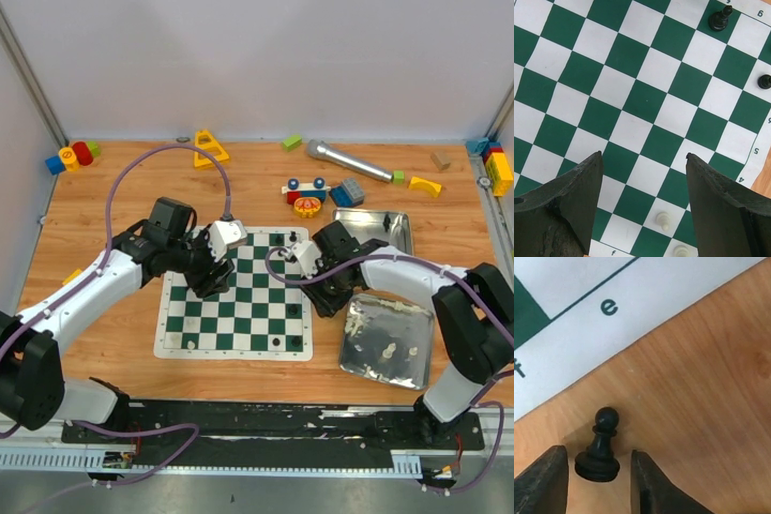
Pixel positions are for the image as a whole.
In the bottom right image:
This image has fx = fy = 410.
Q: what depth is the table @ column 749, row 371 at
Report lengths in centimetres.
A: ~13.3 centimetres
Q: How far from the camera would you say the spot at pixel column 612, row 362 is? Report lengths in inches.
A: ~5.3 inches
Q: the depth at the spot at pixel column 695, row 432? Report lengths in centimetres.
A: ~14.4 centimetres
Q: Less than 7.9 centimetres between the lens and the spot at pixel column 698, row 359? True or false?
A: false
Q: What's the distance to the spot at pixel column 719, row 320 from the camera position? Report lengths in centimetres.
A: ~12.6 centimetres
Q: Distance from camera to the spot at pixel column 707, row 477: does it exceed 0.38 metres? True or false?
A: false
